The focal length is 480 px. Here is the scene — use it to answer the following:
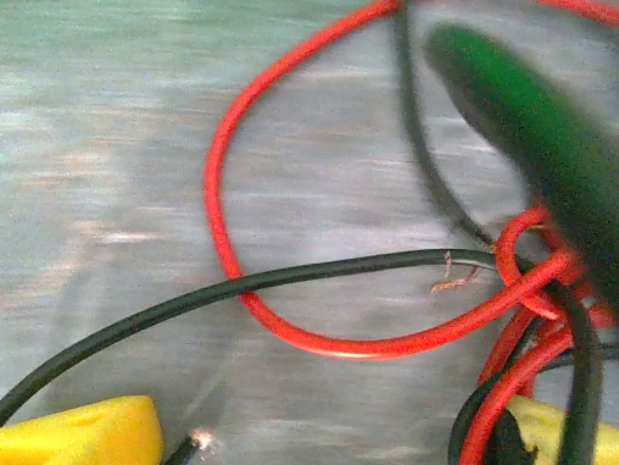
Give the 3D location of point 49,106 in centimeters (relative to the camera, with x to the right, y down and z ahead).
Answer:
(-5.4, -2.6, 9.8)

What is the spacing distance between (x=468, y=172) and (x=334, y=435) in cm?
6.3

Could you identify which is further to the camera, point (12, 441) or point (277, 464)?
point (277, 464)

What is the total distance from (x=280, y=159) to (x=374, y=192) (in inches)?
0.84

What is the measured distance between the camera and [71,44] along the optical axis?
100mm

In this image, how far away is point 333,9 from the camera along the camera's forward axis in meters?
0.107

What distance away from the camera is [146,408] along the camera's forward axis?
0.092 meters

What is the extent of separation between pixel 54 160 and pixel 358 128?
6.4cm

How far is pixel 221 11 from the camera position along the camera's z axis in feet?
0.343

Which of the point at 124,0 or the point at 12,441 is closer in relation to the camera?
the point at 12,441

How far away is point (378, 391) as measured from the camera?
0.324 ft

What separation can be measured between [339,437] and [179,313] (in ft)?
0.135

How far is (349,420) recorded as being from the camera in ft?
0.319

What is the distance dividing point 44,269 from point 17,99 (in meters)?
0.036

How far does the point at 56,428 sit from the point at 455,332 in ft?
0.236

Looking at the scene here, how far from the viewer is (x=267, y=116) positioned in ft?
0.338

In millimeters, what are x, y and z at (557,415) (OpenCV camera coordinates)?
(42, 31, 80)

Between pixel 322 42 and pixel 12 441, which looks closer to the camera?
pixel 12 441

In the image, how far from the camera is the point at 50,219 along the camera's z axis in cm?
9.6

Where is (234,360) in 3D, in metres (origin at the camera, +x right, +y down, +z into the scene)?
(-0.015, 0.026, 0.096)

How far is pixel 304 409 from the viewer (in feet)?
0.317
